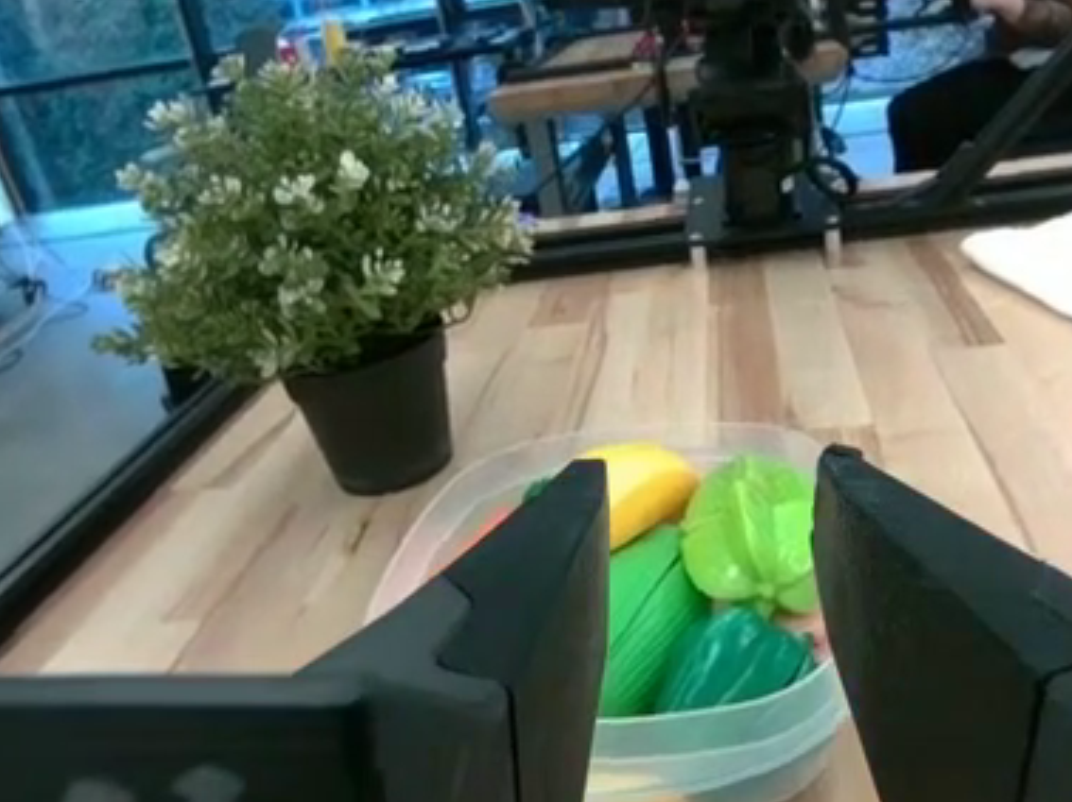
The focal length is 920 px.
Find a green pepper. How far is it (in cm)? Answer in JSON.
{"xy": [738, 656], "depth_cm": 26.9}
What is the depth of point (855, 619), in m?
0.090
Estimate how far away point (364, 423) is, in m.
0.458
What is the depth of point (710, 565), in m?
0.301
